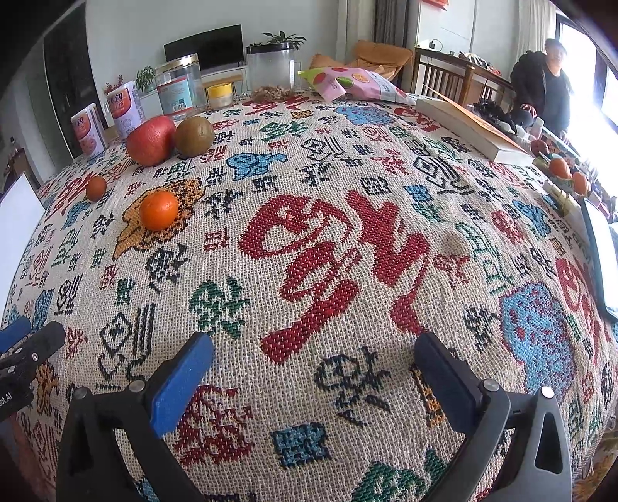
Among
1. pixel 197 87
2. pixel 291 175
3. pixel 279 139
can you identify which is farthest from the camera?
pixel 197 87

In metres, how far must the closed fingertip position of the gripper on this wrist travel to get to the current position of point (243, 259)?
0.060

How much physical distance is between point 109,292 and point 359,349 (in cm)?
17.1

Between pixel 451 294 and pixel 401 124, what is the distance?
0.853 feet

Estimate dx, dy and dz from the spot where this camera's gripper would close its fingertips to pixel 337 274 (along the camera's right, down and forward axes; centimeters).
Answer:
(1.3, -3.2, 0.5)

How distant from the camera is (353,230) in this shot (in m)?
0.153

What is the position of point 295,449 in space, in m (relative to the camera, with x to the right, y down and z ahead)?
(-0.007, 0.079, 0.080)

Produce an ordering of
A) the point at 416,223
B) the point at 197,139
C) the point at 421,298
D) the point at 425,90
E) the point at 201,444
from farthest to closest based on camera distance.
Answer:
the point at 425,90 > the point at 197,139 > the point at 416,223 > the point at 421,298 > the point at 201,444

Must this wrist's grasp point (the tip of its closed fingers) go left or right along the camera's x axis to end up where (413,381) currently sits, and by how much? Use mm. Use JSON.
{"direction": "right", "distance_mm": 48}

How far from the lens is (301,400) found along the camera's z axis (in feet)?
0.308

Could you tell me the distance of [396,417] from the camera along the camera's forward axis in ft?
0.288

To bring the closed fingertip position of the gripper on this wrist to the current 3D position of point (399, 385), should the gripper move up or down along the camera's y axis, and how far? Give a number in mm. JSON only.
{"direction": "down", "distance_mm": 20}

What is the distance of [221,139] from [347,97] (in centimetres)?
24.0

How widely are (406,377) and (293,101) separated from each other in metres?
0.424

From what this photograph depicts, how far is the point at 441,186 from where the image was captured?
0.190 metres

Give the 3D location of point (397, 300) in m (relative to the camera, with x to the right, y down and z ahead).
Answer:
(0.046, 0.019, 0.122)

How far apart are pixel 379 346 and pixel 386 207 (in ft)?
0.343

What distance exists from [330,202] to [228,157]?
0.129 m

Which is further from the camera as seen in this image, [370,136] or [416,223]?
[370,136]

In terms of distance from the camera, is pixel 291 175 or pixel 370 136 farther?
pixel 370 136

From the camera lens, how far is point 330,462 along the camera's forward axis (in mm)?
77

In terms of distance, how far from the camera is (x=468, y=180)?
19.3cm

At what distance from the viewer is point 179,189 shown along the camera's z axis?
189 millimetres

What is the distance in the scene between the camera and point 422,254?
14.3 centimetres

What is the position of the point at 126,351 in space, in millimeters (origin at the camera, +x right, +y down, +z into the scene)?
(-109, 51, 101)

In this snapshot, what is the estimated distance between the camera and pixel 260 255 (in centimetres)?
14.3

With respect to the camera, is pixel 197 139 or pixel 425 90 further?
pixel 425 90
